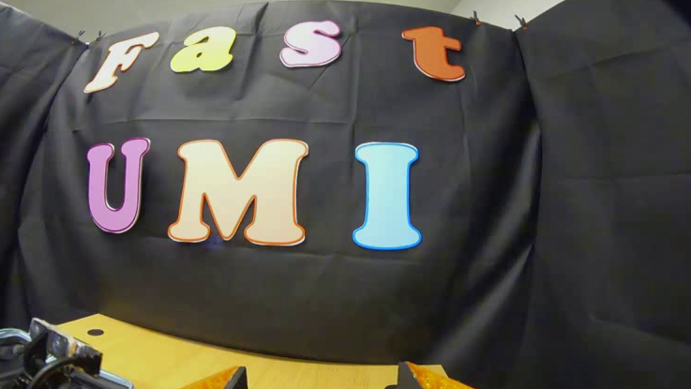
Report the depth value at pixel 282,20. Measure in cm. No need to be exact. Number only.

89

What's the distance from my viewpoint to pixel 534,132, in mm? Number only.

816

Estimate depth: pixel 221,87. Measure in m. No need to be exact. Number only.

0.81

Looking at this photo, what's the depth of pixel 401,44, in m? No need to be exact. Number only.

0.88

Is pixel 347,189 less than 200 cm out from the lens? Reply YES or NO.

YES

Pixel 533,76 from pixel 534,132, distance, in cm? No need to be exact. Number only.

26

